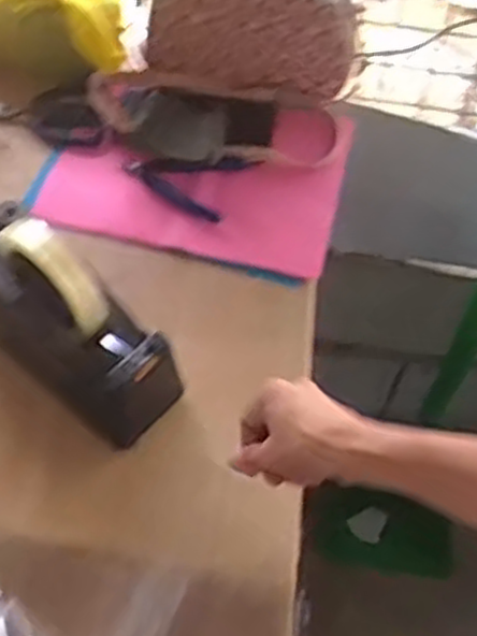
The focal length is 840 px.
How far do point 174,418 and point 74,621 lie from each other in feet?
0.571

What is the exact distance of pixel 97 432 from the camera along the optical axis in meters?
0.686

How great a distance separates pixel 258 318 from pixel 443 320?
0.709 metres

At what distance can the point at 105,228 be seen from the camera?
2.716ft

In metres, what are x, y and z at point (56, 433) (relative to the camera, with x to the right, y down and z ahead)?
(-0.147, 0.093, 0.684)

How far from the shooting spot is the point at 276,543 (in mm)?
639

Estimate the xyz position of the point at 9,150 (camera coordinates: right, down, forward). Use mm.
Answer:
(-235, -172, 857)

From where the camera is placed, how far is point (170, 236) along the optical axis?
0.816 m

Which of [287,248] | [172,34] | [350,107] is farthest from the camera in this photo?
[350,107]

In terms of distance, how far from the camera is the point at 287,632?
618 mm

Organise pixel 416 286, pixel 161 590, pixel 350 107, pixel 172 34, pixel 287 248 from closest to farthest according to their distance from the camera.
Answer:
pixel 161 590, pixel 287 248, pixel 172 34, pixel 350 107, pixel 416 286

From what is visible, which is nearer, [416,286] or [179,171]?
[179,171]

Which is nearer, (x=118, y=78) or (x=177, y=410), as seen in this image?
(x=177, y=410)

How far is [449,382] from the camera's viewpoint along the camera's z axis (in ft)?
4.942

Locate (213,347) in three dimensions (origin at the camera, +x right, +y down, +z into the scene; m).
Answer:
(-0.022, 0.025, 0.725)

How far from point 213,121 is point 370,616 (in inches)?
38.61

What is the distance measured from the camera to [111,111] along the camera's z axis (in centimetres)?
89.3

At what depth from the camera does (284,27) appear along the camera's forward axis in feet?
2.823

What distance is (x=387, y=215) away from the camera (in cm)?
120.0

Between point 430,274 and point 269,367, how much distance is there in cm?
64.4

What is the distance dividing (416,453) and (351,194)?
0.715 meters

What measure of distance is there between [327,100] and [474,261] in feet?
1.420

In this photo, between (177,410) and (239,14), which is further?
(239,14)
